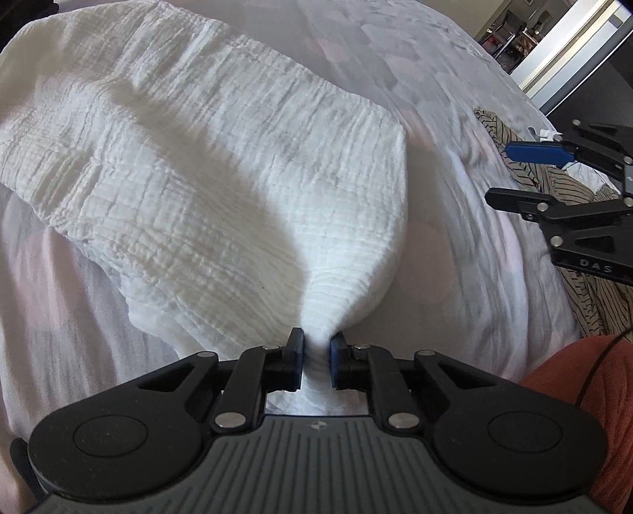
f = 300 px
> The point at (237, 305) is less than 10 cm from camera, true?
no
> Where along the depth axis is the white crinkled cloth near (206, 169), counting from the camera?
approximately 18.1 cm
